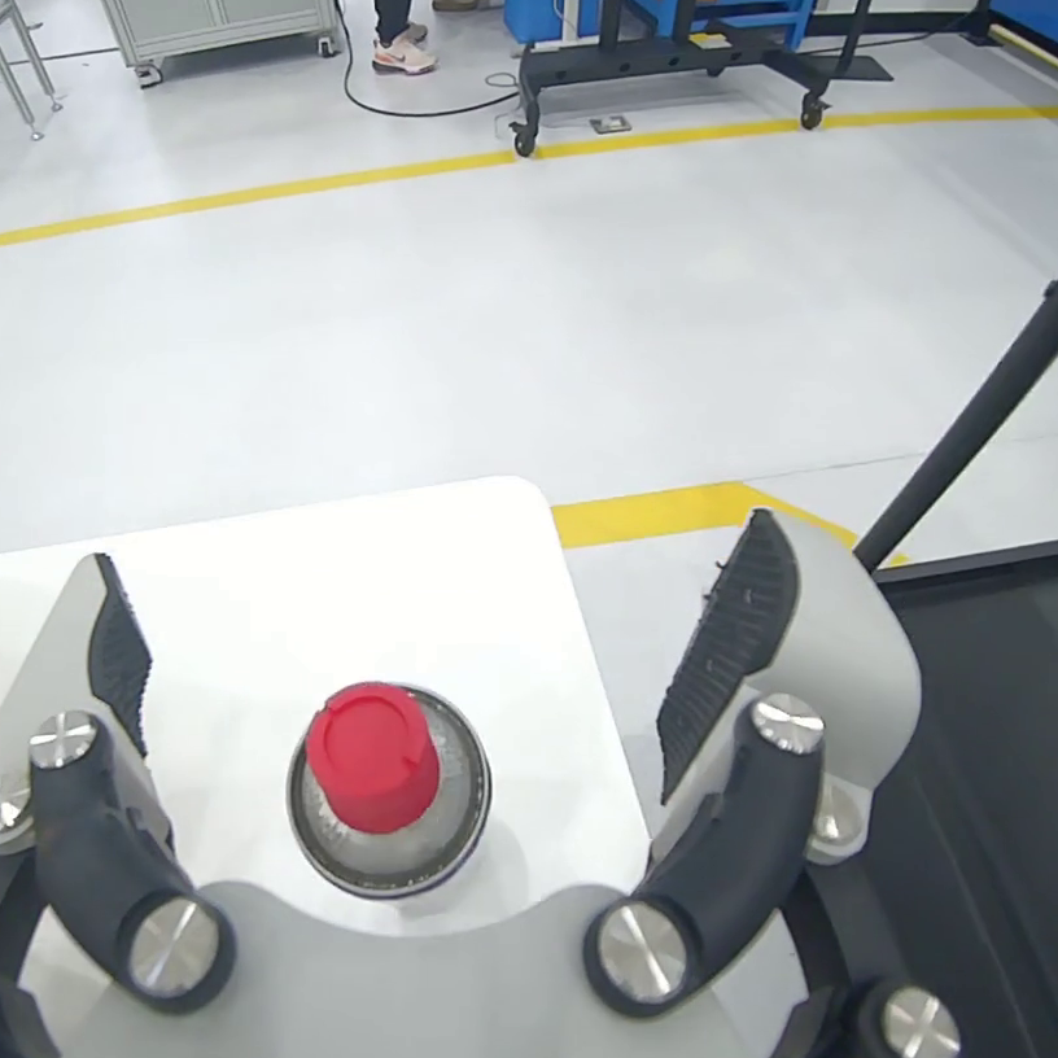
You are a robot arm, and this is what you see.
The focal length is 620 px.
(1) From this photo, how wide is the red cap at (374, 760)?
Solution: The real width of the red cap at (374, 760) is roughly 28 mm.
